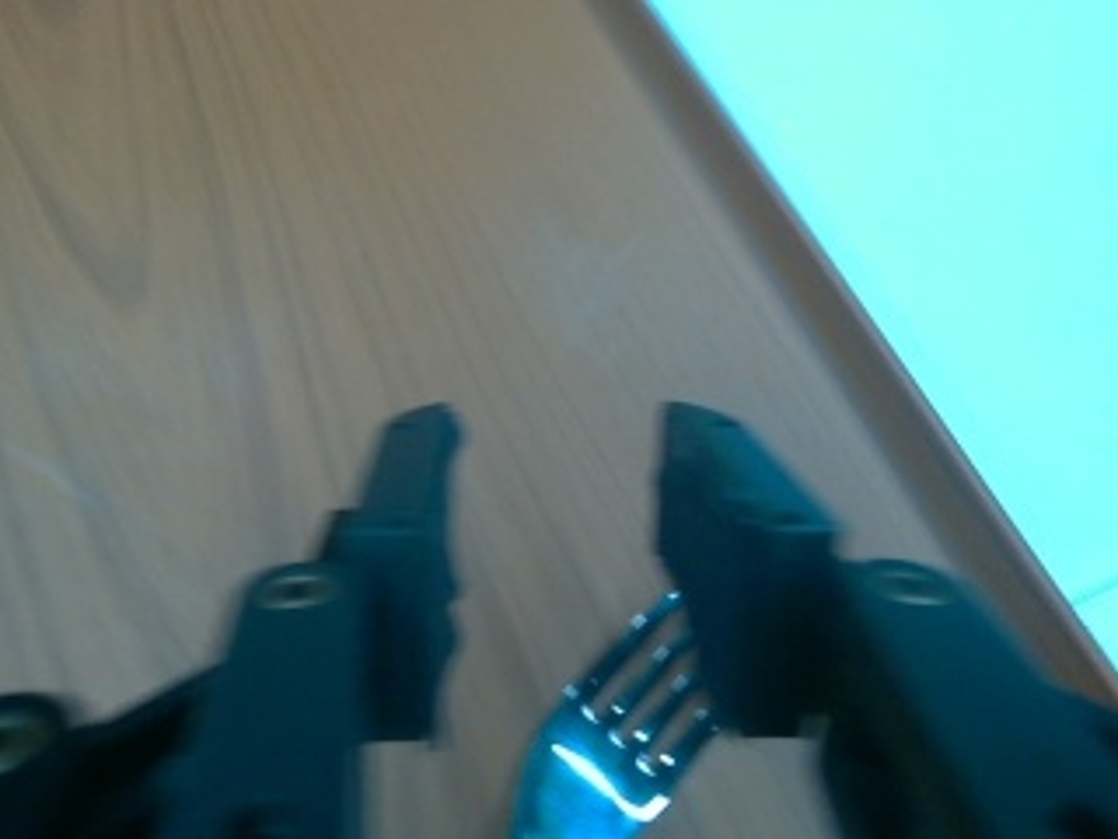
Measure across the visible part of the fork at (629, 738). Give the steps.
Physical size ≈ 2.5 cm
Edge pixels: (564, 695), (681, 772)
Apparent size = √((681 − 564)² + (772 − 695)²) = 140 px
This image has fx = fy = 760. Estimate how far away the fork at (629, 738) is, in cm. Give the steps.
Distance from the camera = focal length × physical size / apparent size = 760 × 2.5 / 140 = 13.6 cm
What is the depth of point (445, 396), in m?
0.170
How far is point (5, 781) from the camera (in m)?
0.053
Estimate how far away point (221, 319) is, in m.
0.175
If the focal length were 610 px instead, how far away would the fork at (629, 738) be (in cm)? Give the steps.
Distance from the camera = focal length × physical size / apparent size = 610 × 2.5 / 140 = 10.9 cm
